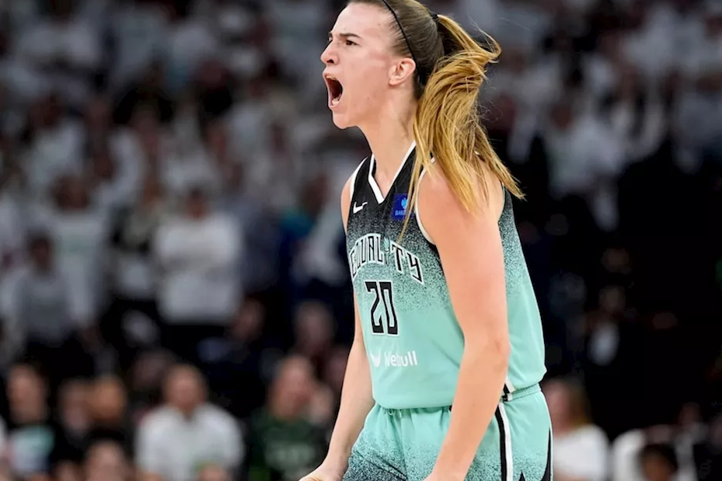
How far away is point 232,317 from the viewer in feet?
79.4

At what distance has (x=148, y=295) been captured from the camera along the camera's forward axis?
2476 centimetres

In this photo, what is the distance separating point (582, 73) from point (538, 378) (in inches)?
748

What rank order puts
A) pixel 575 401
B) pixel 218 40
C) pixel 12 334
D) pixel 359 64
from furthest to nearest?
pixel 218 40 → pixel 12 334 → pixel 575 401 → pixel 359 64

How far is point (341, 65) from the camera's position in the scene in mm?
7761

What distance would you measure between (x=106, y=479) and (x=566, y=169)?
287 inches

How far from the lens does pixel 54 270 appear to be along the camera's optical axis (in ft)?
80.3

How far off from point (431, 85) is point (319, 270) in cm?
1613

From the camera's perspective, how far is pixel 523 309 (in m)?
7.79

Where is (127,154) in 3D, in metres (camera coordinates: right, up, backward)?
(-2.18, 0.80, -26.73)

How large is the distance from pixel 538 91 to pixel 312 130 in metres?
2.13

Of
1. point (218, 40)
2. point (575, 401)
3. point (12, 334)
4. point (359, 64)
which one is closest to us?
point (359, 64)

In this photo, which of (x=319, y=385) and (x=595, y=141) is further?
(x=595, y=141)

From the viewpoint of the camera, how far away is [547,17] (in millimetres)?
28629

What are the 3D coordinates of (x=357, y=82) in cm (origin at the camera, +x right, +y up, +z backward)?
(-1, 43, -772)

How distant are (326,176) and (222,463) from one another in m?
4.96

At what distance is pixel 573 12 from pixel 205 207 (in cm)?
567

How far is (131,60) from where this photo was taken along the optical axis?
2946 centimetres

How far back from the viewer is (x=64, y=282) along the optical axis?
80.4 feet

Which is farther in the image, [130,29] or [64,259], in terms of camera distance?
[130,29]

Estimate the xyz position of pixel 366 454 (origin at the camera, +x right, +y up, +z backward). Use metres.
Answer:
(0.01, -0.59, -7.87)

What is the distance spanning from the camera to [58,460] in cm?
2075

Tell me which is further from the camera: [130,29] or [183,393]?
[130,29]
